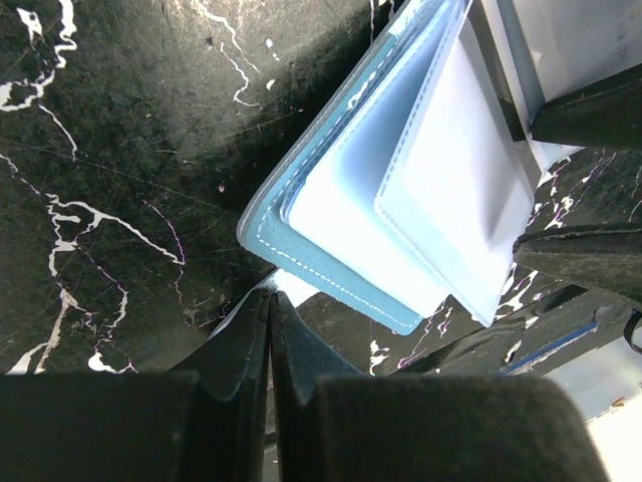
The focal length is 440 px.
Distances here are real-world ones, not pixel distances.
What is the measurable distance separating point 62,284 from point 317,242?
0.226 ft

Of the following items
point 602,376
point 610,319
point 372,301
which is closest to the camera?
point 372,301

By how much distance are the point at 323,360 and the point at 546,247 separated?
0.237ft

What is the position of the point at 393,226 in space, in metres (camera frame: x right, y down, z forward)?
(0.016, -0.003, 0.101)

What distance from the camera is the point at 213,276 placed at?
0.433 ft

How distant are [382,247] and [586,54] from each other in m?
0.08

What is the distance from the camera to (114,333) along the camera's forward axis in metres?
0.13

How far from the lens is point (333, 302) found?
0.566 ft

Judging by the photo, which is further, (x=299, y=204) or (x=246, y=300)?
(x=246, y=300)

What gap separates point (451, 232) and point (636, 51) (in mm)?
86

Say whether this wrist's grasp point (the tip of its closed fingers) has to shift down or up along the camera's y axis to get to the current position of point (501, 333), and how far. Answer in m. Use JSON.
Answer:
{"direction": "down", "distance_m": 0.042}

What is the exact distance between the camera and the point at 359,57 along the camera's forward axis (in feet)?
0.35

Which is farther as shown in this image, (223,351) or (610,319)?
(610,319)

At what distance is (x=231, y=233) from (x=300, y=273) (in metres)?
0.02

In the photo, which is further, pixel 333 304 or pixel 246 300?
pixel 333 304

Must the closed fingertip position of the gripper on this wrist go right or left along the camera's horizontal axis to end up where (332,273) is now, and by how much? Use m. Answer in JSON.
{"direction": "right", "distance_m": 0.022}

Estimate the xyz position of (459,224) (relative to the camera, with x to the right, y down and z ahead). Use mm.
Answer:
(38, -5, 124)

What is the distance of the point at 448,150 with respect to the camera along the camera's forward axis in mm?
111

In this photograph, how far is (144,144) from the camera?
0.309 feet

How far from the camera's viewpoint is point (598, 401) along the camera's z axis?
0.64 meters

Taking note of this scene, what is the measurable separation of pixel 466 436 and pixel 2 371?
13.6 cm

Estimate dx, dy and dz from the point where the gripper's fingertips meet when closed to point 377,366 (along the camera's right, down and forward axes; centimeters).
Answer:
(4.8, 4.7, 8.5)

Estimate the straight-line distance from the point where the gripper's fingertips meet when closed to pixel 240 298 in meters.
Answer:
0.01

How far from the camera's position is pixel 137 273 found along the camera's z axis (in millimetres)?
117

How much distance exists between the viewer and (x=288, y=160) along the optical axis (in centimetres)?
10.3

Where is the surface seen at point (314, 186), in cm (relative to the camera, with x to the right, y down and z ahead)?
(-0.2, -1.3, 10.6)

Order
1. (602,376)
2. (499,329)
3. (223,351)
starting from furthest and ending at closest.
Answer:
(602,376) → (499,329) → (223,351)
